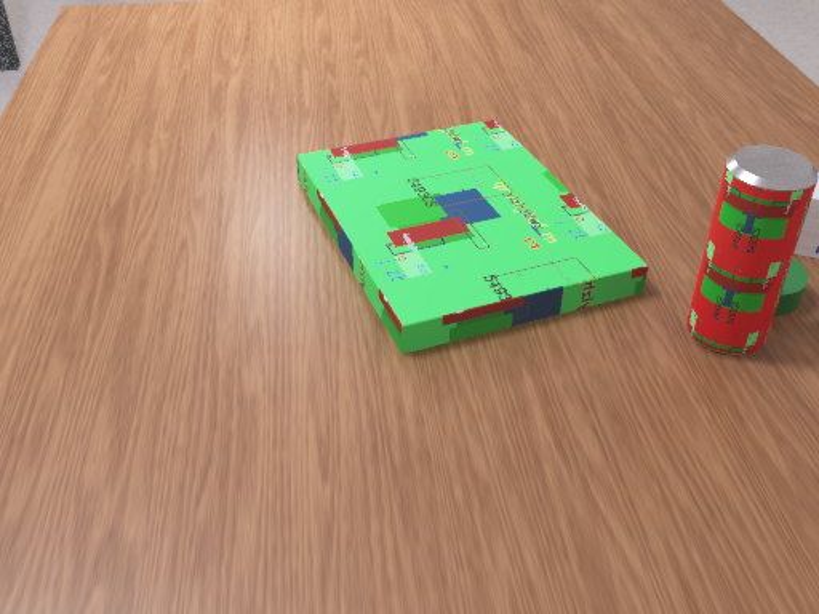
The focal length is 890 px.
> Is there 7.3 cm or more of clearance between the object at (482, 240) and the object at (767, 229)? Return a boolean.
False
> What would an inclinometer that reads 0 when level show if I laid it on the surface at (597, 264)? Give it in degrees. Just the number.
0
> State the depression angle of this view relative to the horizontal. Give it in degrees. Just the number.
38
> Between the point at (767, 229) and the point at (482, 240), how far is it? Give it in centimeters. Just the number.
20.6
